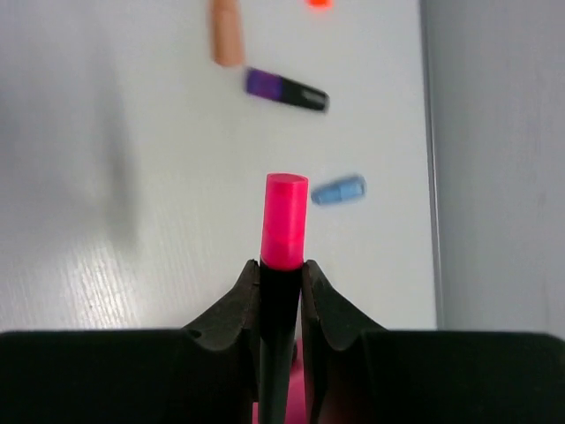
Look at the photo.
Give me the depth of the point at (286, 64). (in cm)
37.7
In this picture, how far from the camera is the point at (501, 42) (cm)?
50.8
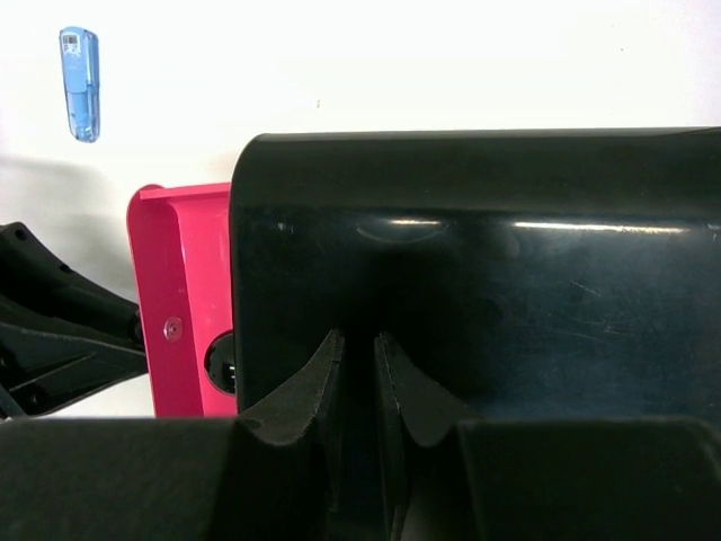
Give me the depth of the point at (290, 32). (in cm)
31.2
In this picture, how far from the camera is the point at (68, 347) (cm)?
25.4
